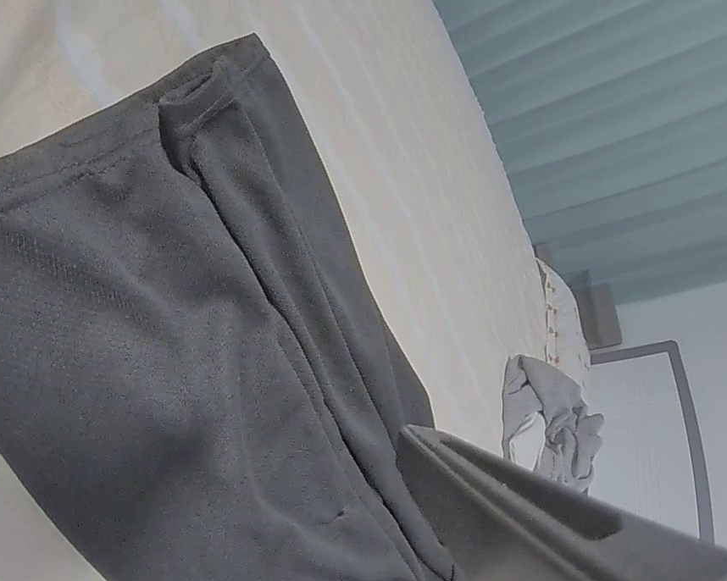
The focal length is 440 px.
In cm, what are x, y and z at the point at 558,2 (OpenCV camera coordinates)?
(72.1, -89.6, 131.6)

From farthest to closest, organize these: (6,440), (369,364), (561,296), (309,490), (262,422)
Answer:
(561,296), (369,364), (309,490), (262,422), (6,440)

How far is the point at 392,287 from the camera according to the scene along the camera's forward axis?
363mm

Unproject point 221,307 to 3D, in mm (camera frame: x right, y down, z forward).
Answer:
(-58, 8, 178)

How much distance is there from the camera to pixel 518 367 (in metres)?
0.737

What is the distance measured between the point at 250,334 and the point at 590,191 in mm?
1805

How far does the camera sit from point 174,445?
154 mm

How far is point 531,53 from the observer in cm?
144.2

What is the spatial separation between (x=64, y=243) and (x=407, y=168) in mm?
387

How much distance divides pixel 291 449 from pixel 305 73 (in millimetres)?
250

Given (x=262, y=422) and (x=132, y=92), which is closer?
(x=132, y=92)

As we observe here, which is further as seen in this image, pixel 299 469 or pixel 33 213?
pixel 299 469

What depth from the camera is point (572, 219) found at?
177.9cm

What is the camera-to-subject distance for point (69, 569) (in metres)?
0.109

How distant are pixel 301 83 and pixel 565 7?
58.66 inches

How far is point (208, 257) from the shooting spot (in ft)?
0.563

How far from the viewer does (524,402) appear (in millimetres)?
697

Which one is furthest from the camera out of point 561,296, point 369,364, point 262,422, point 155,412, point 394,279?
point 561,296

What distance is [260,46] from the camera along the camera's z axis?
9.24 inches

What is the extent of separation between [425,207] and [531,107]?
132.5 cm

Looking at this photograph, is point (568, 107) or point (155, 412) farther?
point (568, 107)

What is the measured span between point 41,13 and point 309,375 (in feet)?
0.675

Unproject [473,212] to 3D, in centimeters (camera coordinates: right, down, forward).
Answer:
(17.7, -11.9, 72.1)
